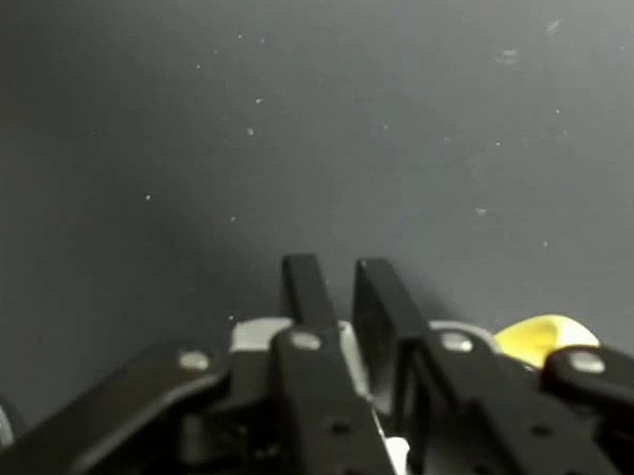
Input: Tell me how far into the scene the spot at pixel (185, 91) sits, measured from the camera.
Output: It's roughly 27.5 cm from the lens.
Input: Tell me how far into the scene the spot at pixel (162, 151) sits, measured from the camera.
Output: It's roughly 26.6 cm from the lens.
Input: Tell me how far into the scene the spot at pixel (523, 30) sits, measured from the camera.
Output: It's roughly 33.3 cm from the lens.
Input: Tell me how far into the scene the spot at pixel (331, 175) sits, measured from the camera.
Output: It's roughly 28.6 cm from the lens.
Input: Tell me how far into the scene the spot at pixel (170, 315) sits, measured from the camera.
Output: It's roughly 25.3 cm from the lens.
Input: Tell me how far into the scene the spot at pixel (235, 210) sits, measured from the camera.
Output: It's roughly 27.0 cm from the lens.
